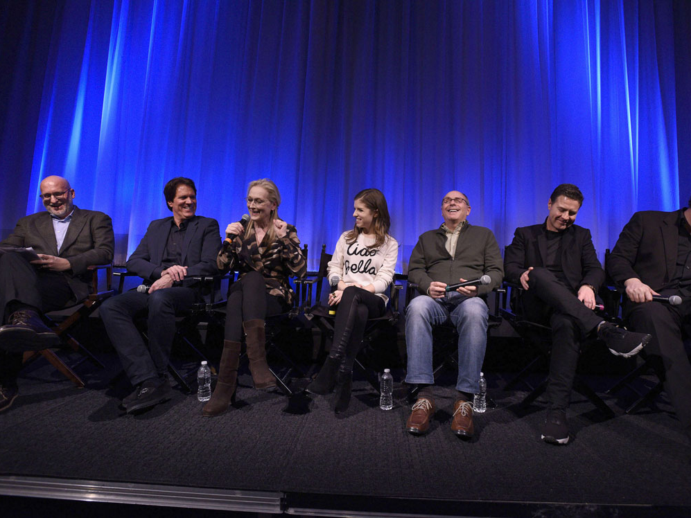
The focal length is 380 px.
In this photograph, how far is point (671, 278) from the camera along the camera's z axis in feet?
7.97

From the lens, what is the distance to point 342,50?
157 inches

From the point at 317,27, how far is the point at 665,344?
4.09 m

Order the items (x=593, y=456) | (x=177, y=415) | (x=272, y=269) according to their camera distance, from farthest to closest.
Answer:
(x=272, y=269), (x=177, y=415), (x=593, y=456)

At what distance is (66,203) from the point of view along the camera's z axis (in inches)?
124

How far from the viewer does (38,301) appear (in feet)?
8.19

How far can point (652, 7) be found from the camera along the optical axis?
3657 millimetres

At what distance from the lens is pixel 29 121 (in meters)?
4.03

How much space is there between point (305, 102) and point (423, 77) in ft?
4.13

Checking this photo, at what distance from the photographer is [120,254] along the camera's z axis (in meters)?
3.94

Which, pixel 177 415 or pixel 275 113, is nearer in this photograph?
pixel 177 415

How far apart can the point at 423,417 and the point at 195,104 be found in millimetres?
3827

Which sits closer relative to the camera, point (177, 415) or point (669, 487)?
point (669, 487)

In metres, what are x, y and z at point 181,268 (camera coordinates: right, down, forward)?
(-1.16, 0.07, 2.75)

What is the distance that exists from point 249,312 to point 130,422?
0.89 m

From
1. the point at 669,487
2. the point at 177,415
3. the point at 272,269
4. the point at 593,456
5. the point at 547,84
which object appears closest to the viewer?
the point at 669,487

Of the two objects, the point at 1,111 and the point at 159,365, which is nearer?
the point at 159,365

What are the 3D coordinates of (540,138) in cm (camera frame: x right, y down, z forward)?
(197, -121, 370)

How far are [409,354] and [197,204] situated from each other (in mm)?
2766

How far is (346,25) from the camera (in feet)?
13.0

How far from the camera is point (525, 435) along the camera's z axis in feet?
6.80

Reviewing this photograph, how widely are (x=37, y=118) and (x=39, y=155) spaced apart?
14.8 inches

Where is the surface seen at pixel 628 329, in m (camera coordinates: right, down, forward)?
(1.81, 0.45, 2.31)
